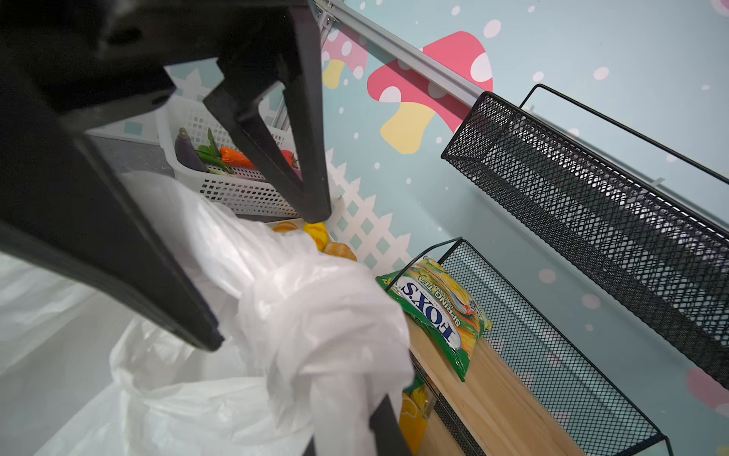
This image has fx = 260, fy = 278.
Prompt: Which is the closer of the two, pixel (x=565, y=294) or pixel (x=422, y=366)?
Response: The closer one is pixel (x=422, y=366).

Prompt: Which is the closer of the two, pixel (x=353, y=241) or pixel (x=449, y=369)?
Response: The closer one is pixel (x=449, y=369).

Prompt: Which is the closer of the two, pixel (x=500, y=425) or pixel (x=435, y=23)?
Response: The closer one is pixel (x=500, y=425).

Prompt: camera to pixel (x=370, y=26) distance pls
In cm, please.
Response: Roughly 55.4cm from the viewpoint.

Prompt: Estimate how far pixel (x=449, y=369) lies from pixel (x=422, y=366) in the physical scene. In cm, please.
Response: Best guess: 3.5cm.

